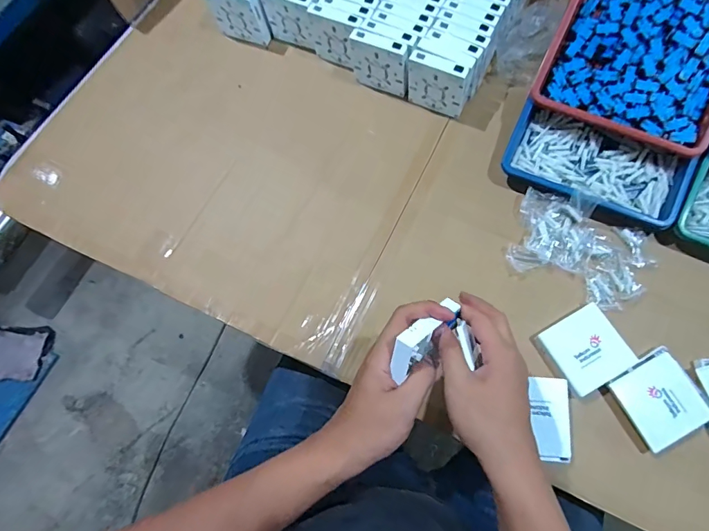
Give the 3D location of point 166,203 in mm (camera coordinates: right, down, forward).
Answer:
(-271, -90, 647)

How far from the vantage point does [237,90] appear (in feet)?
2.277

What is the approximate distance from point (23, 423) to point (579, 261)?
1584 millimetres

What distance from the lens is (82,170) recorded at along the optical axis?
2.239 feet

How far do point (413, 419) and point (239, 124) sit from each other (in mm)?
533

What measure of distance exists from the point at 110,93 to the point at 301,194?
0.359 metres

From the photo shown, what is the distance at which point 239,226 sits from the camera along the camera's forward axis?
0.621 metres

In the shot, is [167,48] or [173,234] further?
[167,48]

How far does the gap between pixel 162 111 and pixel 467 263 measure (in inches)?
20.83

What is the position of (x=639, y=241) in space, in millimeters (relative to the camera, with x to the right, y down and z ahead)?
(376, -31, 512)

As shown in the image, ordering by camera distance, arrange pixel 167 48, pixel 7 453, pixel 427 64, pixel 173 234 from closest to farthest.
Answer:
pixel 427 64, pixel 173 234, pixel 167 48, pixel 7 453

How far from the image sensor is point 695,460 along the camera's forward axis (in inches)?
16.89

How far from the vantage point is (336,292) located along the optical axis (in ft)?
1.864

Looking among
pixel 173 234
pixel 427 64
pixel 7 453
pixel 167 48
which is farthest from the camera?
pixel 7 453

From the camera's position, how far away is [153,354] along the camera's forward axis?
4.429ft

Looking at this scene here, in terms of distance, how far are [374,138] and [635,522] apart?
59.7 cm

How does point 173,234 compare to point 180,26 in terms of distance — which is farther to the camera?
point 180,26

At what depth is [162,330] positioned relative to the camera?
136.3 centimetres

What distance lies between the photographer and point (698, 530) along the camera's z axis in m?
0.414

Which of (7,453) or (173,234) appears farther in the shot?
(7,453)

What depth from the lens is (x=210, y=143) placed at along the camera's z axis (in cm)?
67.0

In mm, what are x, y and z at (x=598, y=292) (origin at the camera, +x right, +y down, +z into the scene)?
(316, 35, 507)

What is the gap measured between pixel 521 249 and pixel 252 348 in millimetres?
964
